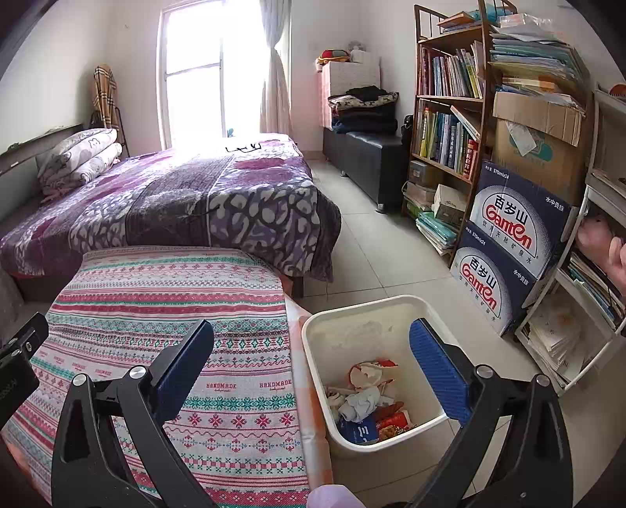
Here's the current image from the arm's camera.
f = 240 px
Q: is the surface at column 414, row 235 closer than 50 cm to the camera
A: No
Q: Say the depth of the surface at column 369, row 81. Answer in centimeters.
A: 160.1 cm
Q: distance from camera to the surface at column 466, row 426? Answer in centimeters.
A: 4.1 cm
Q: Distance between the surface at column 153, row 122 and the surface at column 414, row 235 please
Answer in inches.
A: 105.9 in
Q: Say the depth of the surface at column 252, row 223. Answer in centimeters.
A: 55.4 cm
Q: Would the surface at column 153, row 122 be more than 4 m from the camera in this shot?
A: No
